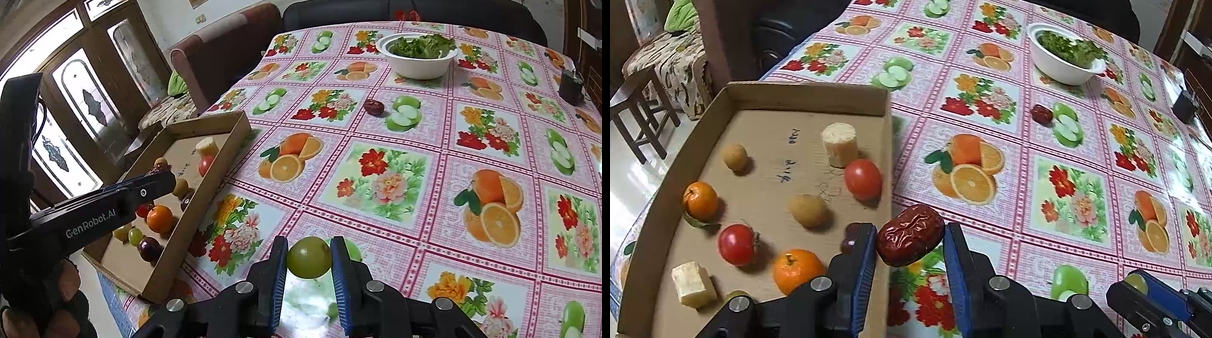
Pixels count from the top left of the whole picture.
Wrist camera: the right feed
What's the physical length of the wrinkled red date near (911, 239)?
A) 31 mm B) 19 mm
A) 31 mm

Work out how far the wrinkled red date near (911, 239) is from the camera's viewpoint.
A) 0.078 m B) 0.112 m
B) 0.112 m

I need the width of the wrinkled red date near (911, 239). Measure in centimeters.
2.1 cm

